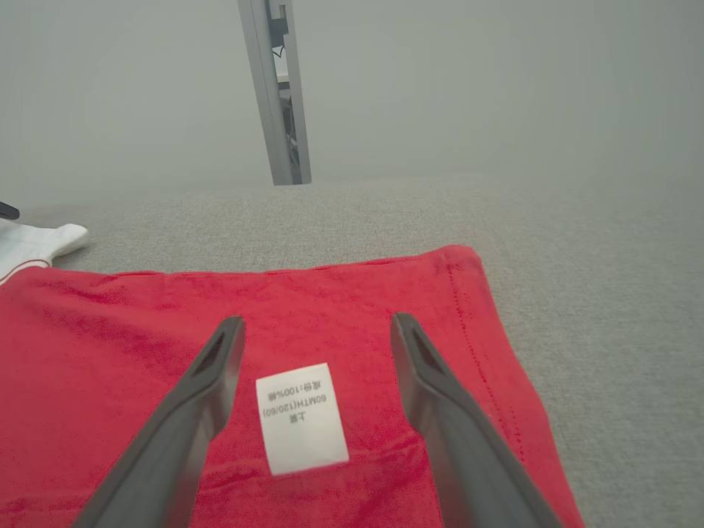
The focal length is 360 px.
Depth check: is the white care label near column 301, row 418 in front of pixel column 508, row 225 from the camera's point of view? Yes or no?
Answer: yes
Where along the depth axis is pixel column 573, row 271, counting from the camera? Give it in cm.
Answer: 21.4 cm
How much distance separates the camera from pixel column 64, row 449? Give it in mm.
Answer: 120 mm
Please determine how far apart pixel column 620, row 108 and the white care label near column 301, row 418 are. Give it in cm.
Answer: 68.1 cm
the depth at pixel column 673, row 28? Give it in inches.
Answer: 20.5 in
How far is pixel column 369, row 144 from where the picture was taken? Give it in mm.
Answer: 617 mm
